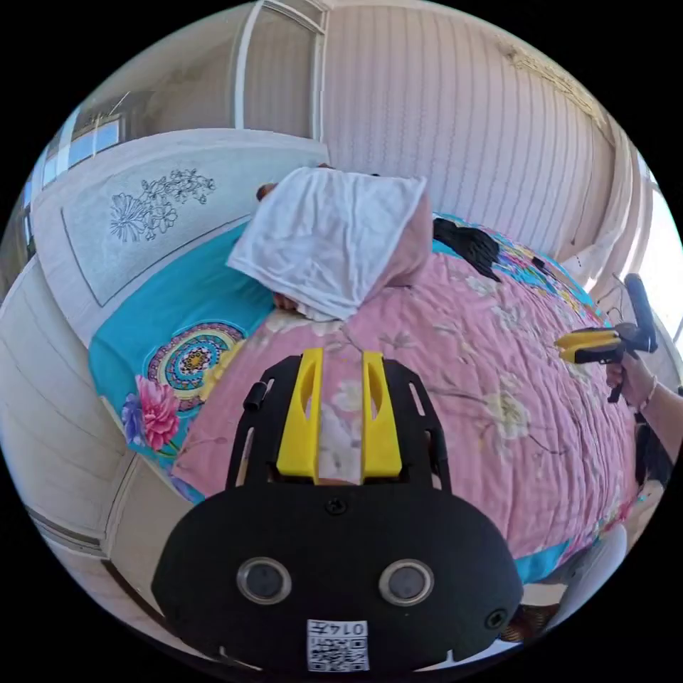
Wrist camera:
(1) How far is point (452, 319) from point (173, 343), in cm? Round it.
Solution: 67 centimetres.
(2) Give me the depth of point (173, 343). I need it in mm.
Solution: 377 millimetres.
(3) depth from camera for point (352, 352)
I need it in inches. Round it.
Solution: 14 inches.
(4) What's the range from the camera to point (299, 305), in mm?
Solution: 396 millimetres.
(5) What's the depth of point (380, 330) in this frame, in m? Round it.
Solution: 0.40 metres.
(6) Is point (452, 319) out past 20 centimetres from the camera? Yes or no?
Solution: Yes.
